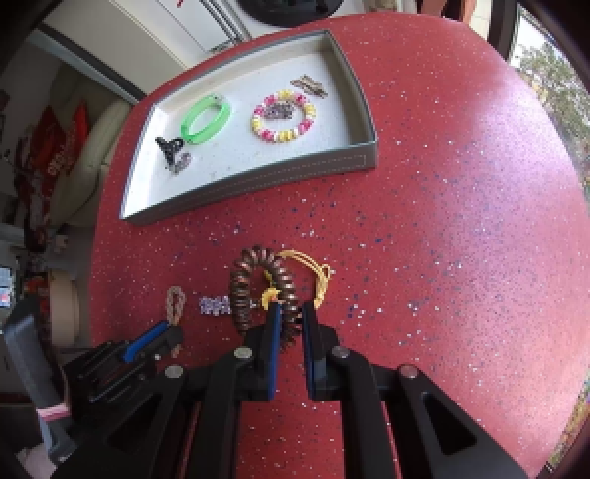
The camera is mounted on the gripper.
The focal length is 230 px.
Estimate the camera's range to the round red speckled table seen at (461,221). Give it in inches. 5.4 inches
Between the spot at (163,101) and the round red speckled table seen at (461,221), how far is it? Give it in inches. 16.3 inches
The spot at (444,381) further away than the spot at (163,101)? no
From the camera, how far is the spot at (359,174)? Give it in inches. 6.7 inches
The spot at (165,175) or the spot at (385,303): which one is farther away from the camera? the spot at (165,175)
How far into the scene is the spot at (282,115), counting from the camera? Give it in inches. 7.7 inches
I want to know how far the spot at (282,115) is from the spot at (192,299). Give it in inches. 8.0 inches
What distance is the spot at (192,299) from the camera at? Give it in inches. 8.0 inches
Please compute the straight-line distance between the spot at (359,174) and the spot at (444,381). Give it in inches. 7.0 inches
